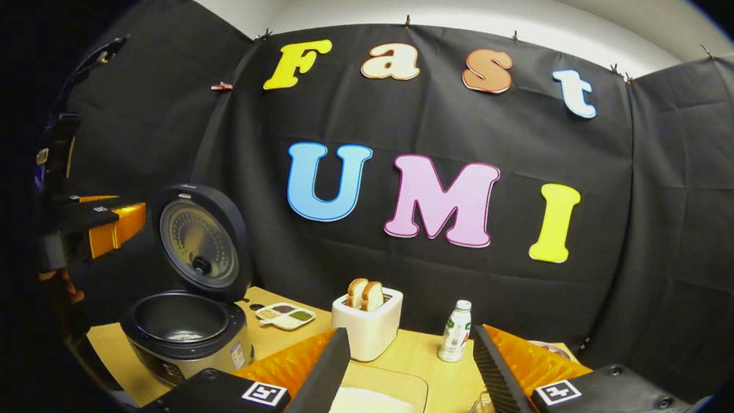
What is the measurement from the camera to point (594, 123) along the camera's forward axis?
2.367 feet

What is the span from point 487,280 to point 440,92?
805 millimetres

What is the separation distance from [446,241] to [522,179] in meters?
0.366

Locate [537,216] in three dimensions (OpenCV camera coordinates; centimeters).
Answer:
(58.4, 3.5, 75.3)

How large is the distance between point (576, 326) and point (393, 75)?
1.368 m

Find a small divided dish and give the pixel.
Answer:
(284, 315)

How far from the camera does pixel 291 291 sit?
35.34 inches

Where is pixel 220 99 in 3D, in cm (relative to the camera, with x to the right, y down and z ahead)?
(-68.3, -53.7, 93.0)

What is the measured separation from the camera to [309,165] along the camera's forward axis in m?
0.919

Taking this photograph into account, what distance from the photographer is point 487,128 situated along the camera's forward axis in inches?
32.63

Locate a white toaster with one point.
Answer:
(368, 326)

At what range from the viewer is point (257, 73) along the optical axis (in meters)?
0.978

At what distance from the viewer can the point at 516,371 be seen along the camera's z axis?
0.238 feet

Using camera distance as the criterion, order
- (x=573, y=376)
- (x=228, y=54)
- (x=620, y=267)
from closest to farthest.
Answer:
(x=573, y=376), (x=620, y=267), (x=228, y=54)

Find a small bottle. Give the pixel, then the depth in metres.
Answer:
(455, 331), 0.545 metres

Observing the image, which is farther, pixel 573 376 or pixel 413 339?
pixel 413 339

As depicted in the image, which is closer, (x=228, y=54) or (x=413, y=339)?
(x=413, y=339)

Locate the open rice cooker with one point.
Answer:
[186, 330]

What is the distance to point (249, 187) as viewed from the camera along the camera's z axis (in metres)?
0.904

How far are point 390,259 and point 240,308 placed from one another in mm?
539

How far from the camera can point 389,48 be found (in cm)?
94.4
